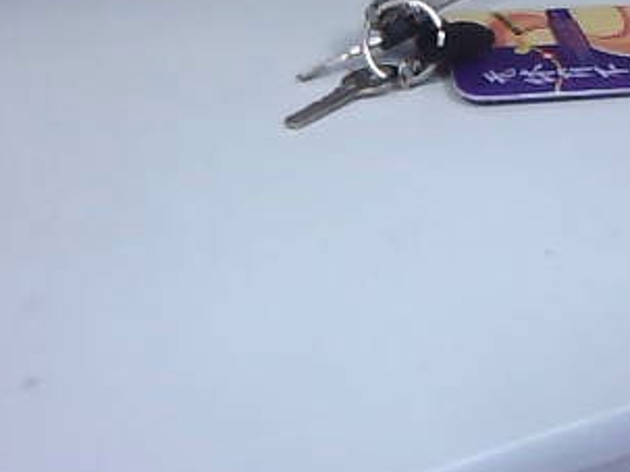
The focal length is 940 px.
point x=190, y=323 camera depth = 25.6 cm
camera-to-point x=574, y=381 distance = 22.6 cm
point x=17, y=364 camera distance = 24.9 cm
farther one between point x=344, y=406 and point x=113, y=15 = point x=113, y=15
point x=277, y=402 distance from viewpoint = 23.1 cm
